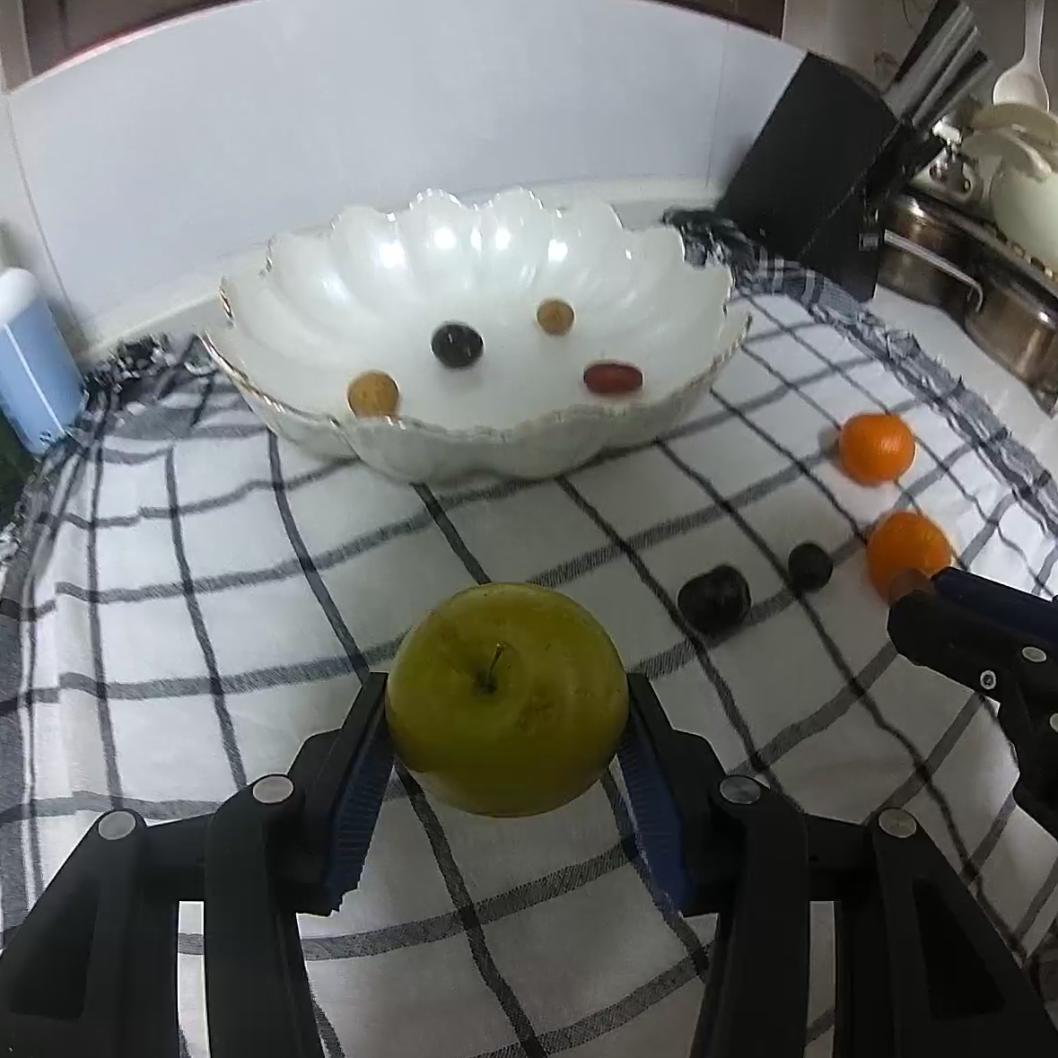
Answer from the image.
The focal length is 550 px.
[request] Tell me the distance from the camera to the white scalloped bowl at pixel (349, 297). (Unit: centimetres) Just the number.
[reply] 32.8
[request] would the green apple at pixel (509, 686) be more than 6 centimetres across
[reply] No
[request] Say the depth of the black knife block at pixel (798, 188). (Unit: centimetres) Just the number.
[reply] 36.1
